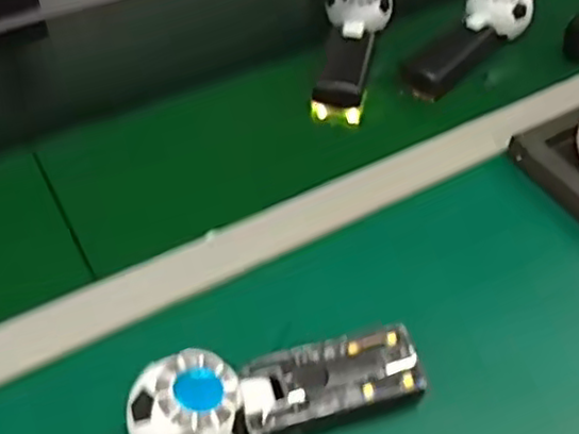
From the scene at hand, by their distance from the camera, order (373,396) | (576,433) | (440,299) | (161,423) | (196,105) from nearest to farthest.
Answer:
(161,423), (373,396), (576,433), (440,299), (196,105)

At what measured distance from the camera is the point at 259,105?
0.722 meters

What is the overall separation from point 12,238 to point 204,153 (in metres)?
0.192

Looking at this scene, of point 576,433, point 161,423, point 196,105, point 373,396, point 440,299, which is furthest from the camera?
point 196,105

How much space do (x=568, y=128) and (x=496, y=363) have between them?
0.210 meters

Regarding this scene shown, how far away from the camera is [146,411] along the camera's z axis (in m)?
0.391

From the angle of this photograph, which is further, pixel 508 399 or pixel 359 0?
pixel 359 0

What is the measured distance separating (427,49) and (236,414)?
0.412 m

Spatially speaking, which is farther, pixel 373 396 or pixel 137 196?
pixel 137 196

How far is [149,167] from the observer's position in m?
0.696

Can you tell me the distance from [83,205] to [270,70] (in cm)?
22.4

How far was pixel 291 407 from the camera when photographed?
1.387 ft

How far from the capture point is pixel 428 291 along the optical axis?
0.654 meters

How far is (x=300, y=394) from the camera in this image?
0.425 meters

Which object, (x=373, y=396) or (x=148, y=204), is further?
(x=148, y=204)

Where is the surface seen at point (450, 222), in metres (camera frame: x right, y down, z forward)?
(0.146, 0.005, 0.649)

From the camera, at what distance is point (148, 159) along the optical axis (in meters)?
0.696

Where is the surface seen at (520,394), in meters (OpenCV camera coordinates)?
(0.197, 0.151, 0.613)

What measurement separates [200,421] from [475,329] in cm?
32.3

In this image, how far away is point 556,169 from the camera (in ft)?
1.843

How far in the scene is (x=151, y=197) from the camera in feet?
2.273

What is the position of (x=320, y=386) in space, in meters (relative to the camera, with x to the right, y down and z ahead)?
(0.019, 0.099, 0.428)

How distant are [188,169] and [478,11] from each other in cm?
32.1
